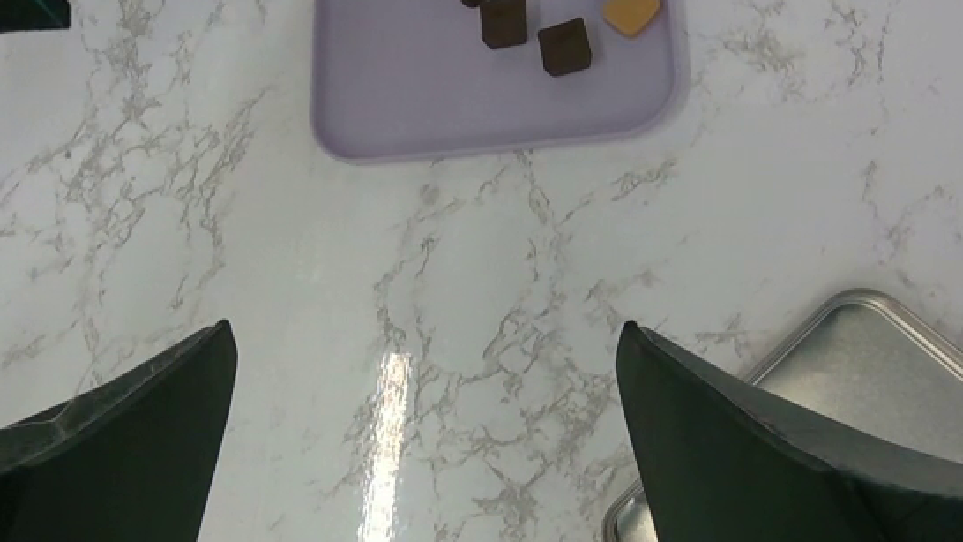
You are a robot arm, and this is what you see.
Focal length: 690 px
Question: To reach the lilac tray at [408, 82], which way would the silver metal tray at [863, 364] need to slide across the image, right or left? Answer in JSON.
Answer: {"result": "left"}

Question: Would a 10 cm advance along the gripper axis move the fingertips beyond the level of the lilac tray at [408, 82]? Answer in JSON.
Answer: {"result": false}

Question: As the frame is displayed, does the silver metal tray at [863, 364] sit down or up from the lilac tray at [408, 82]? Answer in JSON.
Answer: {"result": "down"}

